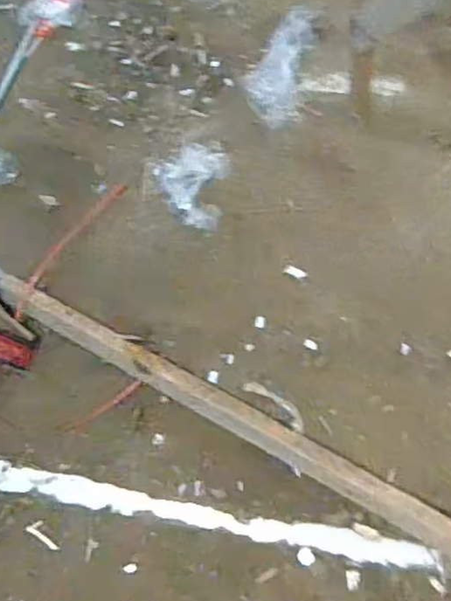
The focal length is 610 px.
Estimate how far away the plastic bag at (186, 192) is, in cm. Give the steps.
Edge pixels: (195, 142), (195, 228)
Real span ≈ 24.1 cm
Span in pixels = 228 - 142 = 86 px
Depth = focal length × real span / span in pixels = 610 × 24.1 / 86 = 170.9 cm
